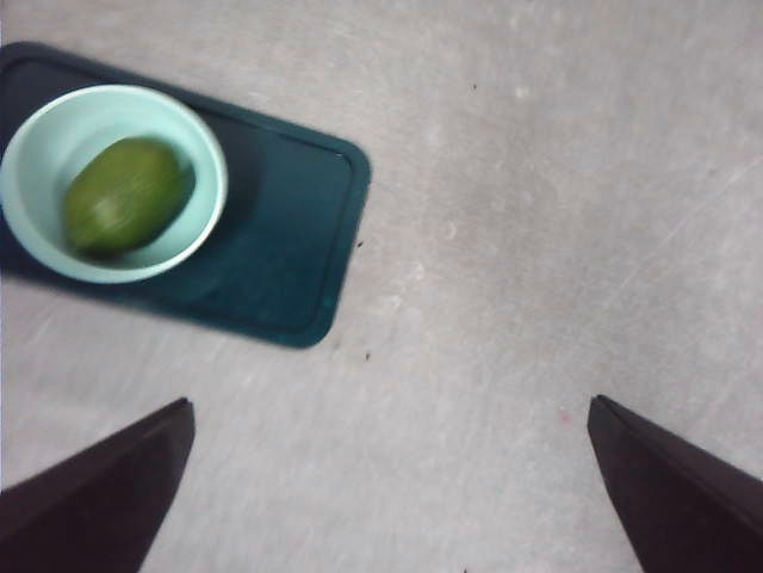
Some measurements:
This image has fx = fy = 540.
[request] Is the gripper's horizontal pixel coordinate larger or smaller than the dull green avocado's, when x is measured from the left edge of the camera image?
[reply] larger
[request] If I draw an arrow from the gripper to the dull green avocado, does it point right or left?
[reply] left
